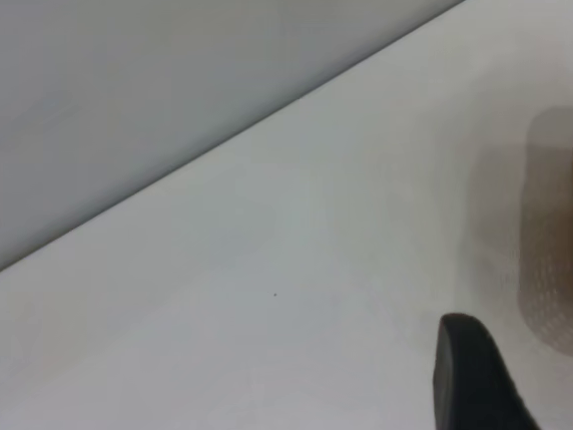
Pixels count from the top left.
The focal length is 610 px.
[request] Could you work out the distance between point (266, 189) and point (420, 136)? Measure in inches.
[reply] The distance of point (266, 189) from point (420, 136) is about 5.1 inches.
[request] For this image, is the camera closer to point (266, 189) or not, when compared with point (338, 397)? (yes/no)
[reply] No
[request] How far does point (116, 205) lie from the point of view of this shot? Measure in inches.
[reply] The distance between the lens and point (116, 205) is 17.7 inches.
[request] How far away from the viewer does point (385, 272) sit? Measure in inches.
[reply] Point (385, 272) has a depth from the camera of 16.5 inches.
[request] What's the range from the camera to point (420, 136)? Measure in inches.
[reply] From the lens, point (420, 136) is about 18.7 inches away.
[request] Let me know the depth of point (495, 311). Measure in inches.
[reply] Point (495, 311) lies at roughly 16.1 inches from the camera.
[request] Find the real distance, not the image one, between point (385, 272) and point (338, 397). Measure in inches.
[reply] The real-world distance between point (385, 272) and point (338, 397) is approximately 3.6 inches.
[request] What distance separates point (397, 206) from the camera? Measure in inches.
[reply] Along the camera's viewing axis, point (397, 206) is 17.5 inches out.
